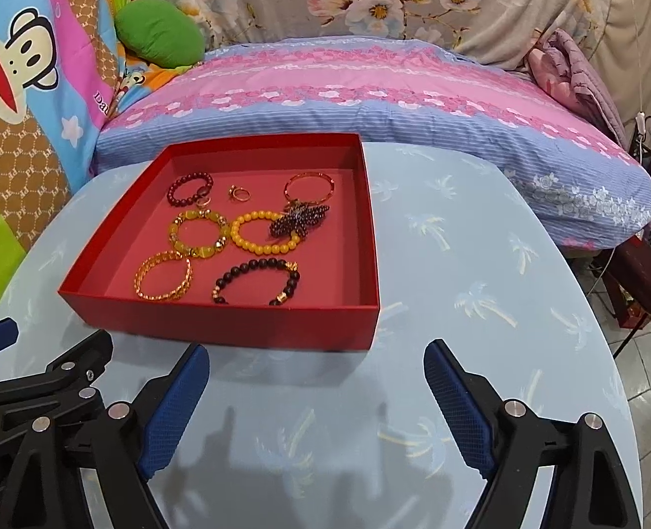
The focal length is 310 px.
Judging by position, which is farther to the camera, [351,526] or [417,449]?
[417,449]

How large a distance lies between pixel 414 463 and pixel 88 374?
0.589 ft

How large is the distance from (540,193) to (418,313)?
412 millimetres

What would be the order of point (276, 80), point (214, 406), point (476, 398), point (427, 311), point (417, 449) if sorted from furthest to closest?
point (276, 80) → point (427, 311) → point (214, 406) → point (417, 449) → point (476, 398)

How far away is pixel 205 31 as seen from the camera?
0.847m

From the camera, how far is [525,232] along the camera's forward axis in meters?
0.284

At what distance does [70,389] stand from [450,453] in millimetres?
200

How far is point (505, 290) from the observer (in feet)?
0.762

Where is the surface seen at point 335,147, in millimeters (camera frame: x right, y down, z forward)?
(12, -136, 340)

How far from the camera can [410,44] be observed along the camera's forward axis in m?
0.852

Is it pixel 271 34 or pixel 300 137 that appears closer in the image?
pixel 300 137

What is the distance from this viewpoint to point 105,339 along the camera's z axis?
0.132 metres

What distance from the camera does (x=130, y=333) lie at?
209 mm

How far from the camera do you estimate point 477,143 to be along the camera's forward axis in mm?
426

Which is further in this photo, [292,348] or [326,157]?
[326,157]

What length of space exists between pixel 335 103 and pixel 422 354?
0.410m

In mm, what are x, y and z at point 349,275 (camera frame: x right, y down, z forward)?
(19, 9, 246)

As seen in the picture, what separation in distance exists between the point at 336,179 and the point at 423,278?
0.537 feet

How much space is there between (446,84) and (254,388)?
2.424 feet

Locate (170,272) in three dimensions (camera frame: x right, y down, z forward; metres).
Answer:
(-0.138, 0.007, 0.252)

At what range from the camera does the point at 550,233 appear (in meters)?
0.473

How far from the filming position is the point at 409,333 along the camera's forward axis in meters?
0.211

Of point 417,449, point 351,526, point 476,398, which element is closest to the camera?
point 476,398
